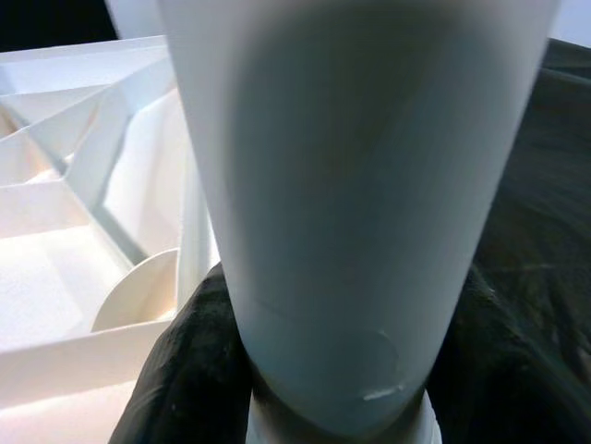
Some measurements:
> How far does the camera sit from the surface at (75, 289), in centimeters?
17.4
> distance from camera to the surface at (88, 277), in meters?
0.179
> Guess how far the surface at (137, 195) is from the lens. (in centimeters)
24.2
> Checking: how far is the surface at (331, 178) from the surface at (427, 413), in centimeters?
4.9
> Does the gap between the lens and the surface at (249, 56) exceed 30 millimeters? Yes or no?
Yes
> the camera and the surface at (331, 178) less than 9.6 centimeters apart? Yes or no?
Yes
